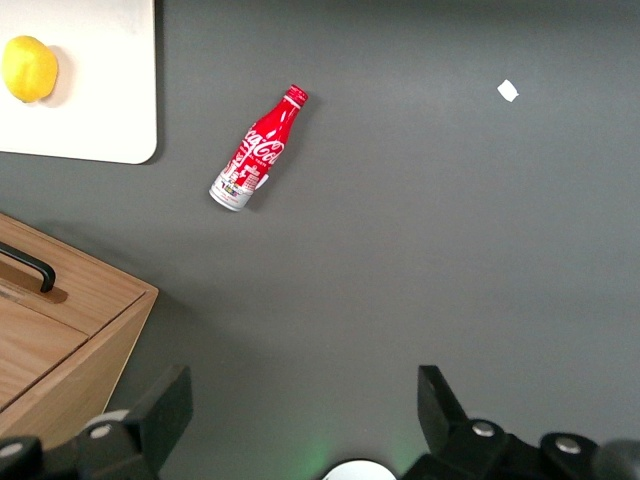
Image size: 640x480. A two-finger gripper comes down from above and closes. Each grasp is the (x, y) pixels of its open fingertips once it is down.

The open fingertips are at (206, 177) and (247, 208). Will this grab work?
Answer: No

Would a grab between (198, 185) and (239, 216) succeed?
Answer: No

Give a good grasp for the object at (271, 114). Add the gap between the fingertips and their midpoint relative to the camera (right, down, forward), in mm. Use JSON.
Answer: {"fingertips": [[240, 131], [283, 163]], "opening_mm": 71, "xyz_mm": [-86, -128, 530]}

